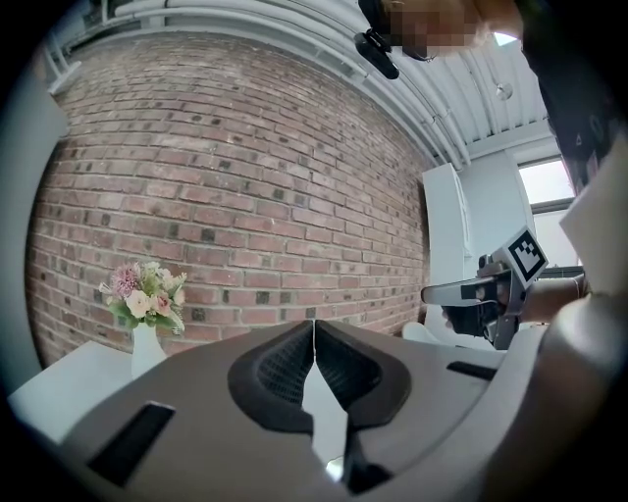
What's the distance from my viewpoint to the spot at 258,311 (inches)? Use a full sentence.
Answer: In this image, the depth of the spot at 258,311 is roughly 17.8 in.
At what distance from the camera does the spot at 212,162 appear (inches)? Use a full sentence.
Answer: Seen from the camera, the spot at 212,162 lies at a depth of 15.8 in.
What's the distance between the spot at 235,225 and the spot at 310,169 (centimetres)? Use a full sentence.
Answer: Measured in 3D, the distance from the spot at 235,225 to the spot at 310,169 is 38.1 cm.
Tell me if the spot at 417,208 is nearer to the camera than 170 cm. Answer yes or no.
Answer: Yes
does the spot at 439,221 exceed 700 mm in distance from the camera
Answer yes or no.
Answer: Yes
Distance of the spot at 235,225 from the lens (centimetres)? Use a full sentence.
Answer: From the lens, the spot at 235,225 is about 43.7 cm away.
